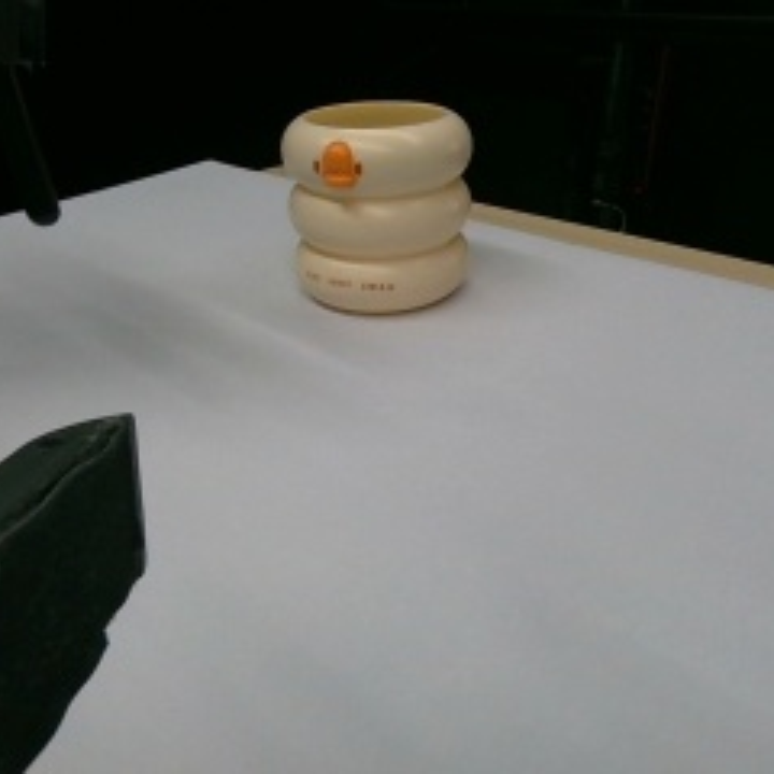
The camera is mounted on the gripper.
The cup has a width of 98 mm.
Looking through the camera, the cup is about 341 mm away.
